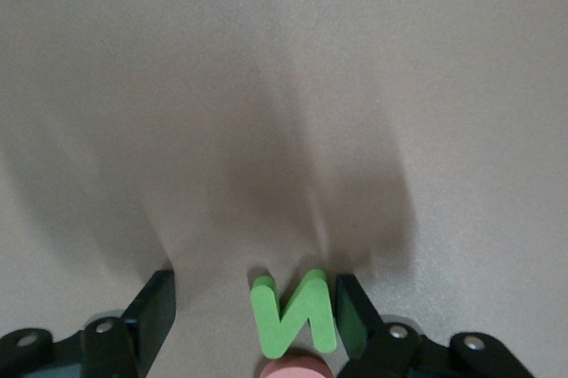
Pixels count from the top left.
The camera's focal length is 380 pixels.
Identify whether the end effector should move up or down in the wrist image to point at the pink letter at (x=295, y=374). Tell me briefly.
Camera frame says down.
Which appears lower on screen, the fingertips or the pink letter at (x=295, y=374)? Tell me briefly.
In the frame, the pink letter at (x=295, y=374) appears lower than the fingertips.
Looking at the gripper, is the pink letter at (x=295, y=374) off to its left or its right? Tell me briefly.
That's right.
